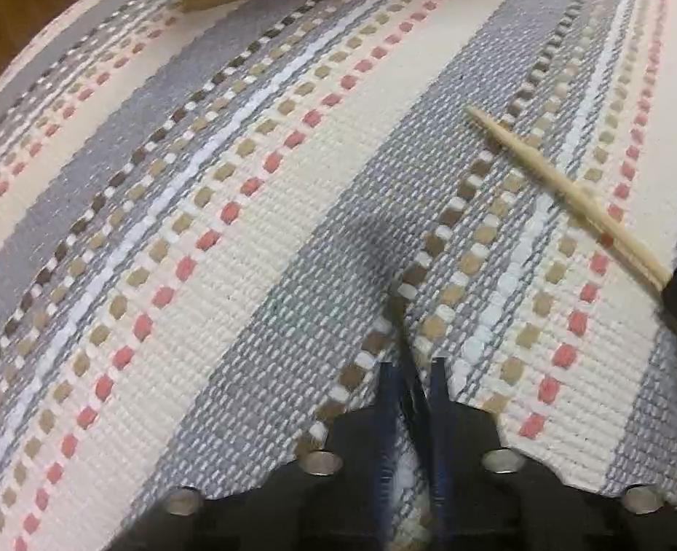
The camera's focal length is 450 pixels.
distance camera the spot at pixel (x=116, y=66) Approx. 0.202 m.
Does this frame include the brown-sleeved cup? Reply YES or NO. NO.
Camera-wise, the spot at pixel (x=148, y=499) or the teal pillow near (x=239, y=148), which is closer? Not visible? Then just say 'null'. null
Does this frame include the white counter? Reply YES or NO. NO.
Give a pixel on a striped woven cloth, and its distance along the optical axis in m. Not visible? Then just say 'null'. (x=241, y=191), 0.163 m
